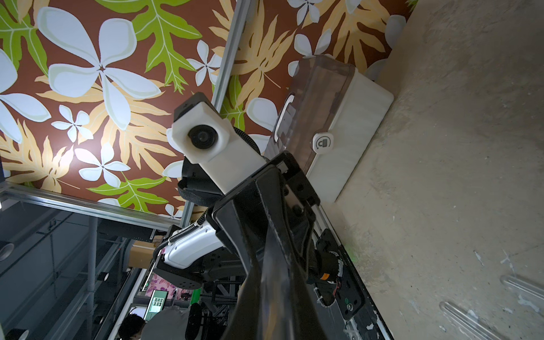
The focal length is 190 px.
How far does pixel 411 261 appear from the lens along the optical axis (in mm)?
332

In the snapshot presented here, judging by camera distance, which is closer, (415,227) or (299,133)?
(415,227)

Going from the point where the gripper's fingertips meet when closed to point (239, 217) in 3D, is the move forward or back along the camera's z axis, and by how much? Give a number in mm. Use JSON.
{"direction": "forward", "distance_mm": 56}

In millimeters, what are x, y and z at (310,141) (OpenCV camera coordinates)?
(97, -63, 467)

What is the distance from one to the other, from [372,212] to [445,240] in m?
0.148

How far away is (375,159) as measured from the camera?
46.6 centimetres

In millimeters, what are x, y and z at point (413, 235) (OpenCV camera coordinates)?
(255, 110, 341)

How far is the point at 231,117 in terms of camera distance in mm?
591

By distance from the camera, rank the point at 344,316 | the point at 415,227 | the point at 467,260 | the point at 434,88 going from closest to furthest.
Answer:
the point at 467,260 < the point at 415,227 < the point at 434,88 < the point at 344,316

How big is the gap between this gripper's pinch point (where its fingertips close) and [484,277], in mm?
325

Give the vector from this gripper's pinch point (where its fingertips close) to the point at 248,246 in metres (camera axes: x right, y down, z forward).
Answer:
(-0.016, -0.003, 0.032)

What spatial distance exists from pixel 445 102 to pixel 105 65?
0.766m

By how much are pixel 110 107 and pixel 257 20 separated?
0.457 metres

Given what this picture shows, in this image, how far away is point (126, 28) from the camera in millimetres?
461

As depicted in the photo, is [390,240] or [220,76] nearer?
[390,240]

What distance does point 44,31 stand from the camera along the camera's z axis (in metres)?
0.442

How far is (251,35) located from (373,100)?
34.9 cm

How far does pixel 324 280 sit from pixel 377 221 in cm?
18.2

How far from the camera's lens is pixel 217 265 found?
1.379 feet

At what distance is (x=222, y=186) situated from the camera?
0.180 meters

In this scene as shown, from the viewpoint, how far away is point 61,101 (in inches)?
19.84

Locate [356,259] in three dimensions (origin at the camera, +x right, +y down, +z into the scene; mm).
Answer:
(199, 195, 442)

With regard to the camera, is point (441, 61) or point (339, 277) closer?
point (441, 61)

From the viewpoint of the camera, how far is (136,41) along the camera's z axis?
1.556ft

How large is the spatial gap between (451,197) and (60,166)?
0.964 metres

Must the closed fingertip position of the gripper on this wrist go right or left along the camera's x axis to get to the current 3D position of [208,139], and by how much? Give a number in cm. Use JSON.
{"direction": "left", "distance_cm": 4.9}

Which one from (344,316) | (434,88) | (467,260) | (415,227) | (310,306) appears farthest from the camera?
(344,316)
